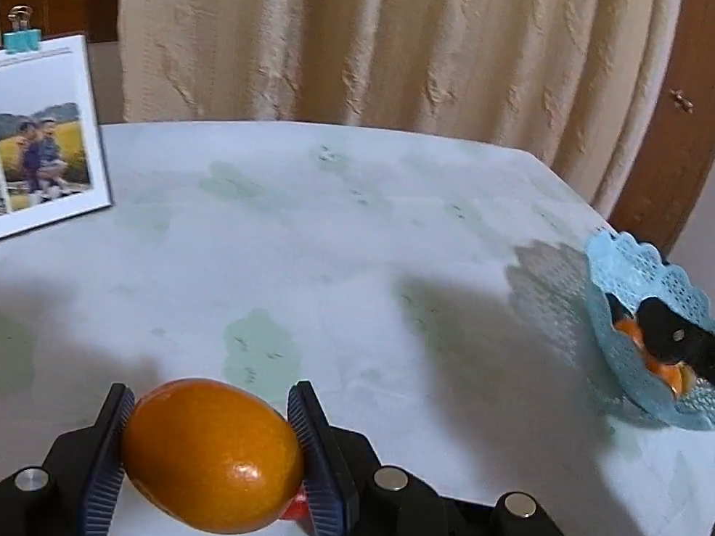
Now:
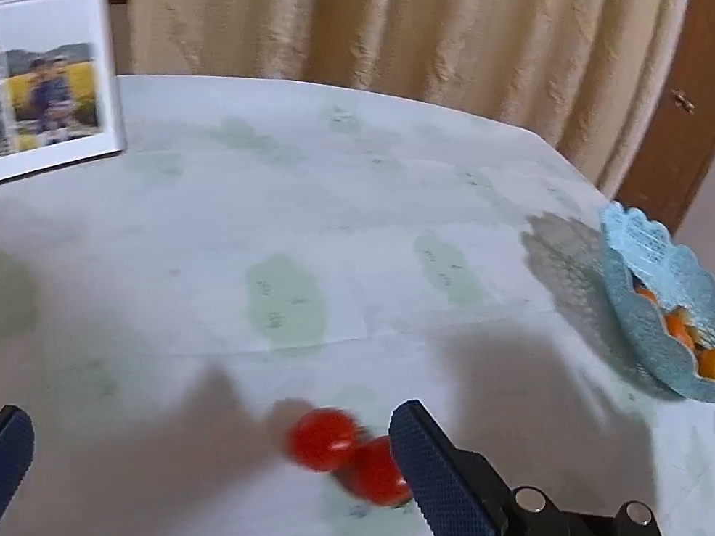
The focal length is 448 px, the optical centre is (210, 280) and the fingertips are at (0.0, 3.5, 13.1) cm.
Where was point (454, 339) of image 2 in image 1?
[427, 386]
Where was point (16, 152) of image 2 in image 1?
[11, 211]
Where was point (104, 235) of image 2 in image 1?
[95, 293]
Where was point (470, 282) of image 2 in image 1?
[448, 326]
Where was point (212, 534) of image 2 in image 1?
out of view
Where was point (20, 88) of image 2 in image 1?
[11, 150]
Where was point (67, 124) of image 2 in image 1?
[58, 182]
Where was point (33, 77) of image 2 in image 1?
[22, 139]
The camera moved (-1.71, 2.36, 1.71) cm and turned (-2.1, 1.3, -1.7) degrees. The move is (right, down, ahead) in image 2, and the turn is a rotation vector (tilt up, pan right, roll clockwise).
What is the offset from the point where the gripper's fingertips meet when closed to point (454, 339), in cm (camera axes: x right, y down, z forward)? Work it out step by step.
Match in image 1: (427, 386)
Lens distortion: too large to triangulate
Estimated depth ≈ 22.5 cm
Right of the camera ≈ 13.8 cm
Down from the camera ≈ 3.3 cm
From the fingertips = (right, down, depth) - fingertips = (13.8, 3.3, 22.5) - (0.0, 3.5, 13.1) = (13.8, -0.2, 9.4) cm
Would the fingertips close on that exact spot? no
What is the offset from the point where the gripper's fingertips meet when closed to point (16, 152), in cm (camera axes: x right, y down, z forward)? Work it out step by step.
Match in image 1: (11, 211)
Lens distortion: too large to triangulate
Estimated depth ≈ 29.2 cm
Right of the camera ≈ -14.0 cm
Down from the camera ≈ -9.2 cm
From the fingertips = (right, down, depth) - fingertips = (-14.0, -9.2, 29.2) - (0.0, 3.5, 13.1) = (-14.0, -12.7, 16.1) cm
Would the fingertips close on that exact spot? no
